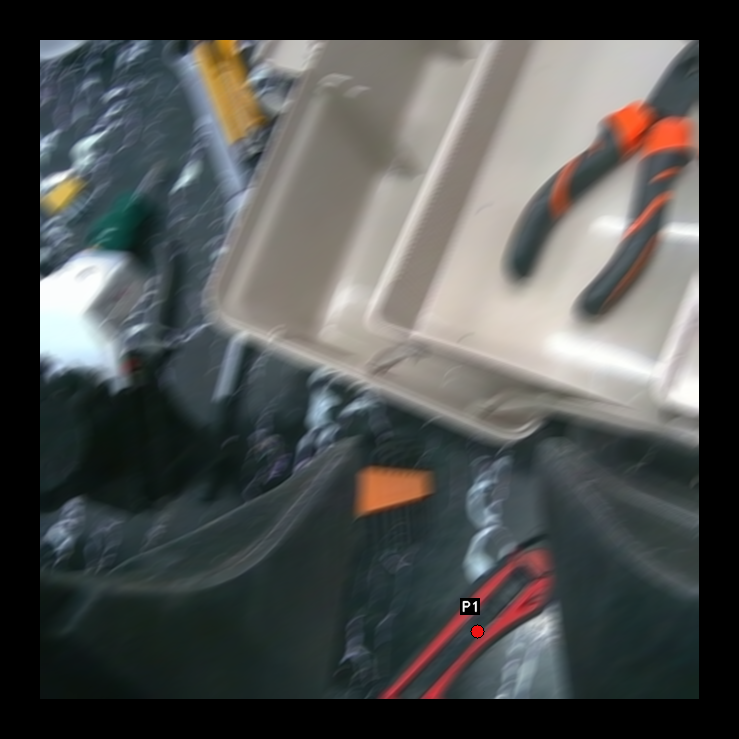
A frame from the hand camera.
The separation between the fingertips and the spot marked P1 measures 0.26 meters.
